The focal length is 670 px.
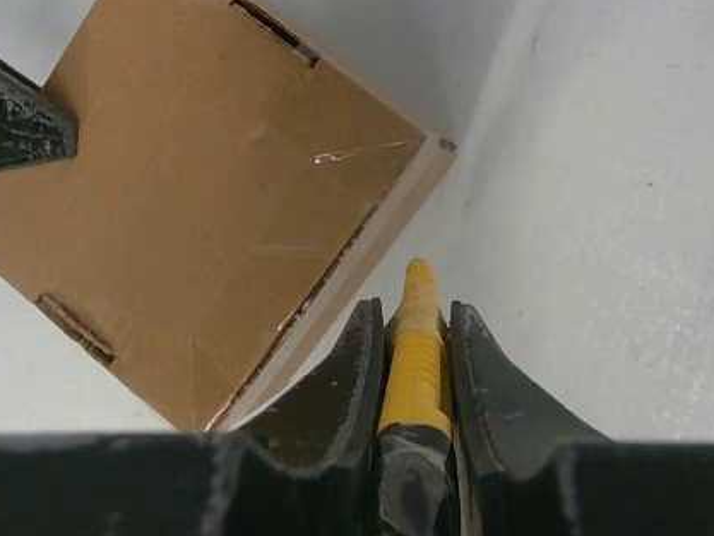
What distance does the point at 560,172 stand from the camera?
220mm

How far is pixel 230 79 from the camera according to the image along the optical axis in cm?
18.7

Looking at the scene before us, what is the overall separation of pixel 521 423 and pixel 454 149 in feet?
0.528

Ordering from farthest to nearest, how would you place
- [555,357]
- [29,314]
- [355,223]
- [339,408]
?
[29,314], [555,357], [355,223], [339,408]

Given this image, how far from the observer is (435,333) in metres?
0.124

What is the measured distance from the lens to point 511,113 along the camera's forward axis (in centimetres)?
22.3

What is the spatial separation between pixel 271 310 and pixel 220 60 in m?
0.071

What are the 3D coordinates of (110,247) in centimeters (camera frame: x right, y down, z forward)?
(-7.1, -0.6, 20.3)

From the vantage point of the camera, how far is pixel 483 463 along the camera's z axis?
2.61 inches

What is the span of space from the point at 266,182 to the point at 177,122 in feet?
0.104

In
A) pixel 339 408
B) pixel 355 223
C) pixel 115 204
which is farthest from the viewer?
pixel 115 204

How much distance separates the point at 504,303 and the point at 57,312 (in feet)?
0.465

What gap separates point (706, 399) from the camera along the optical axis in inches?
8.40

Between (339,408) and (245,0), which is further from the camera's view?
(245,0)

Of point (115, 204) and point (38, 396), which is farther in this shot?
point (38, 396)

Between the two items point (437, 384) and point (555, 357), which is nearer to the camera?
point (437, 384)

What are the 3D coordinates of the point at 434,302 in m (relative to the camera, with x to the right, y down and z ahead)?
(0.017, 0.007, 0.143)

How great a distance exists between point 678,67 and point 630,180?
4.0 cm

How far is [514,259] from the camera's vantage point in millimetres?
227

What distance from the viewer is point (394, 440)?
85mm

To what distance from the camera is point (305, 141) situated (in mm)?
183

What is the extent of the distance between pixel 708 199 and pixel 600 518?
0.206 m

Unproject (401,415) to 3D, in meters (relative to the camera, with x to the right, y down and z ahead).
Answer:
(0.006, 0.019, 0.089)
